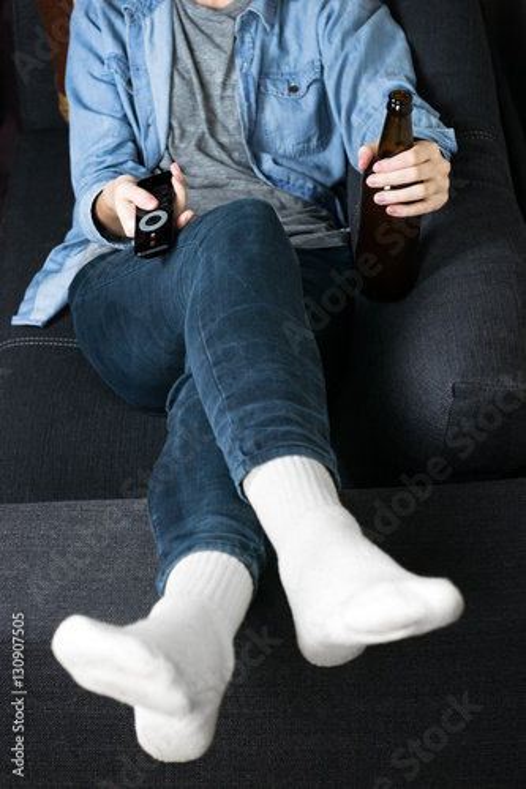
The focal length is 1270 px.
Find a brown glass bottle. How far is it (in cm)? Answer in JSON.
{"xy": [384, 229], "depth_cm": 151.4}
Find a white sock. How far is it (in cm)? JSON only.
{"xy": [338, 567], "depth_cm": 114.9}
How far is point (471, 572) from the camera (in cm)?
135.6
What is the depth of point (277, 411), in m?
1.225
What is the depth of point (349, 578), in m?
1.138
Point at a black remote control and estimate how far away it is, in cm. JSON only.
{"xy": [155, 218], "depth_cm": 146.9}
